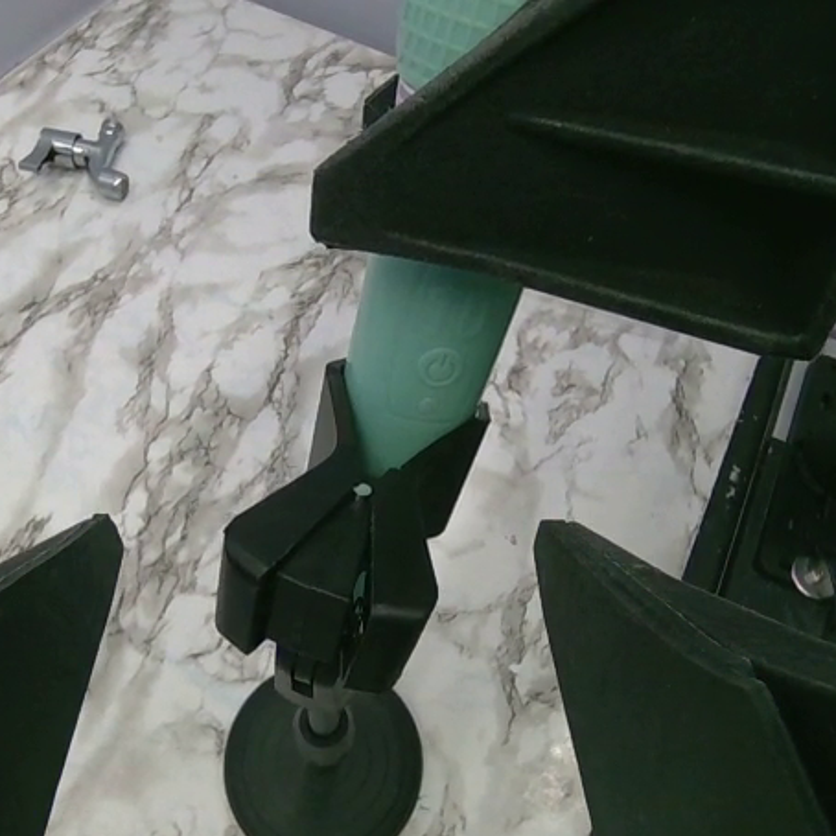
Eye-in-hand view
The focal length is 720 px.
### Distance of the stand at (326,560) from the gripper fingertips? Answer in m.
0.015 meters

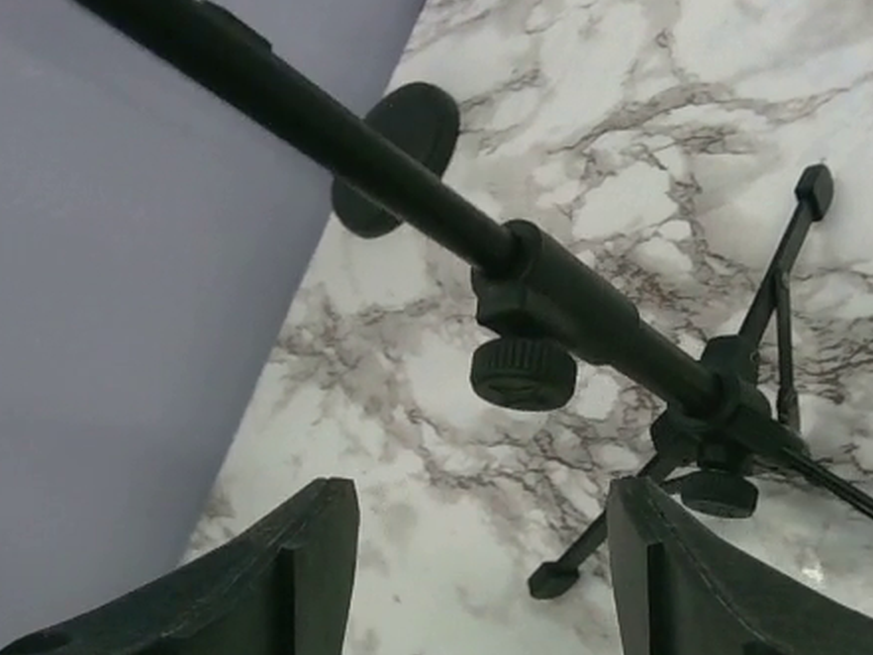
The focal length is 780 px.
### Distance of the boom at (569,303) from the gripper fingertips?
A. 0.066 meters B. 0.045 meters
B

